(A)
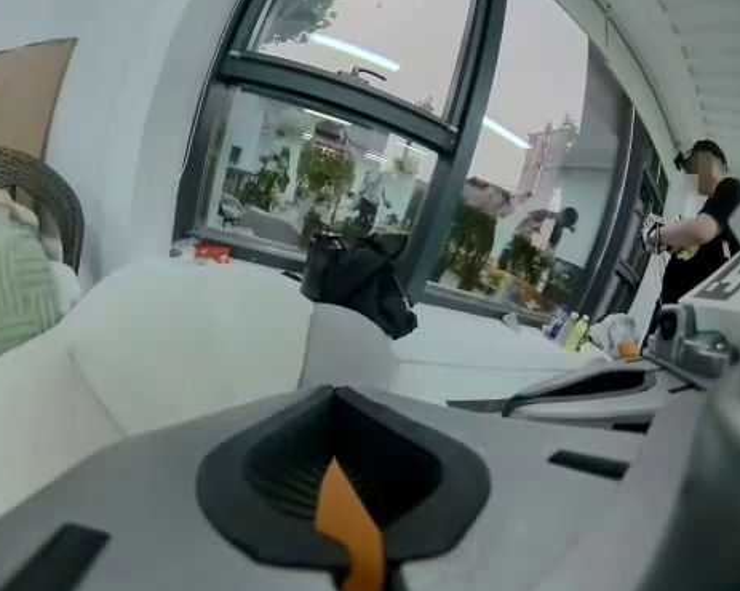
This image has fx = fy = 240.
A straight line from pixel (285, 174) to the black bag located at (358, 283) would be 54.2 centimetres long.
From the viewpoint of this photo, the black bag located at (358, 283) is 61.0 centimetres away.
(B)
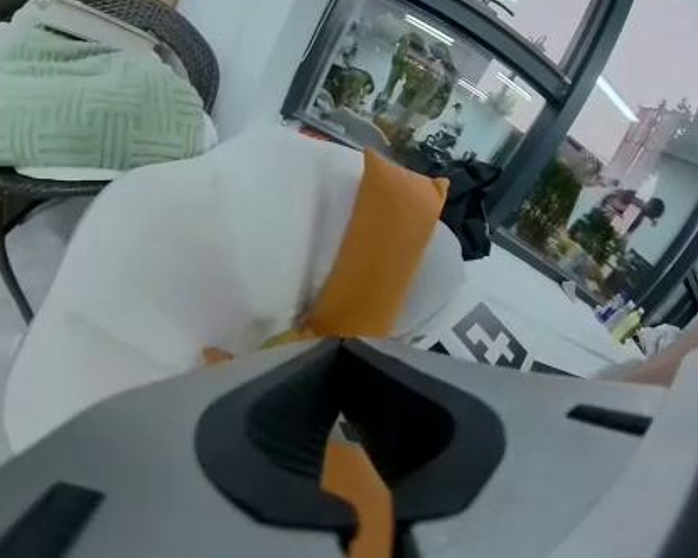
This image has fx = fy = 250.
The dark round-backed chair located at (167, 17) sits 32.2 centimetres from the camera.
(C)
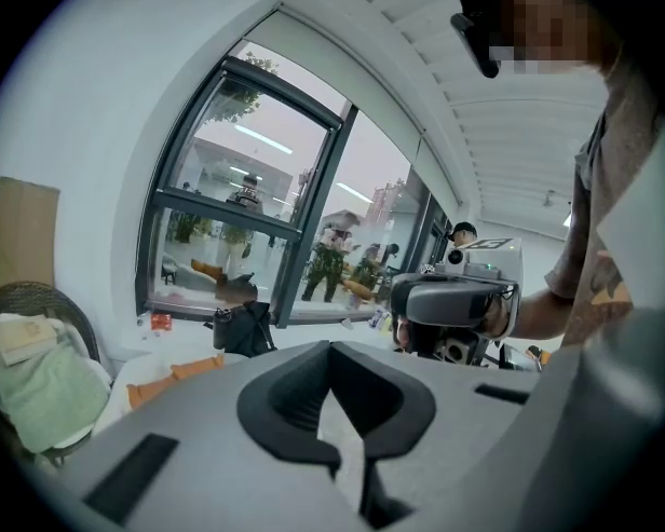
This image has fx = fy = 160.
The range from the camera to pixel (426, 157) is 150.2 centimetres.
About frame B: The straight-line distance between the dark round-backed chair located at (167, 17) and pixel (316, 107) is 63.3 centimetres.
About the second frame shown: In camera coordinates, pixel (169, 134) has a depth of 28.1 centimetres.
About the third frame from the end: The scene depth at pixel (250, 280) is 44.4 centimetres.
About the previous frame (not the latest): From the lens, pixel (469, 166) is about 70.1 centimetres away.
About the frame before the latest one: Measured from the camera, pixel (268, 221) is 41.0 centimetres away.
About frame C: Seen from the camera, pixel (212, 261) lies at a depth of 87.1 centimetres.
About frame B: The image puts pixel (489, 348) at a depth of 15.4 centimetres.
